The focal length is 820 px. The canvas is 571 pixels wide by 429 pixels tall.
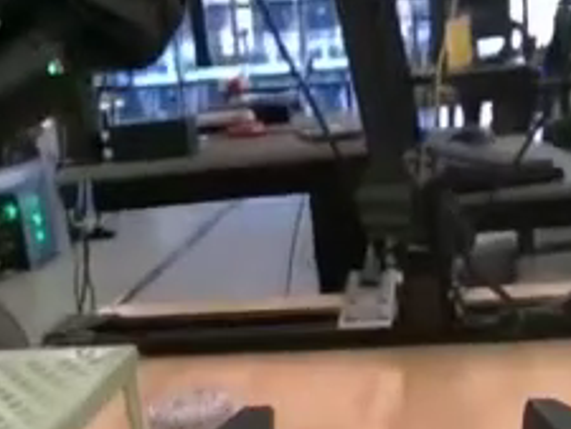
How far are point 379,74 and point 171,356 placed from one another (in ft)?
1.064

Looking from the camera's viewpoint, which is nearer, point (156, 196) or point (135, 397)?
point (135, 397)

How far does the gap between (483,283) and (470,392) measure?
18.5 cm

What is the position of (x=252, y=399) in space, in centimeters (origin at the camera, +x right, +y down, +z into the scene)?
(-2.7, 15.2, 66.4)

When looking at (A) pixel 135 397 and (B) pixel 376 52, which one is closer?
(A) pixel 135 397

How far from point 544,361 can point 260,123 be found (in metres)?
0.841

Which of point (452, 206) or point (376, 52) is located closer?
point (376, 52)

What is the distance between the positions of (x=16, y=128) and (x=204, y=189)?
0.682 meters

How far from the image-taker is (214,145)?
125.0cm

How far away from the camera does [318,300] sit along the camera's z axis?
0.873m

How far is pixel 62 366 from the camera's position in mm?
384

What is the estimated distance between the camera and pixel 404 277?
75.8 cm

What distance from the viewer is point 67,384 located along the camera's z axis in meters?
0.360

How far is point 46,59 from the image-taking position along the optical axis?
46.4 cm

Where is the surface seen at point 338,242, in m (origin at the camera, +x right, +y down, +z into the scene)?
(0.072, 0.039, 1.104)

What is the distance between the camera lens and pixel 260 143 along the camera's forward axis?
48.43 inches

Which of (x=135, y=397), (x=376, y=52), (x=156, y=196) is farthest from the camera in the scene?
(x=156, y=196)

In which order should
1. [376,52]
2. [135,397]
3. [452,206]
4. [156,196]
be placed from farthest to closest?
[156,196] > [452,206] > [376,52] > [135,397]

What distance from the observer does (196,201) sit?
1.137 meters

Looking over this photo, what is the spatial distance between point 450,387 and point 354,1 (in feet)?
1.039

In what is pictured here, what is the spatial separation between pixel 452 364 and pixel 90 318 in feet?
1.281

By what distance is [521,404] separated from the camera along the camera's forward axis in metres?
0.602

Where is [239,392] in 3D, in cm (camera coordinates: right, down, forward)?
(-3.8, 14.9, 67.9)
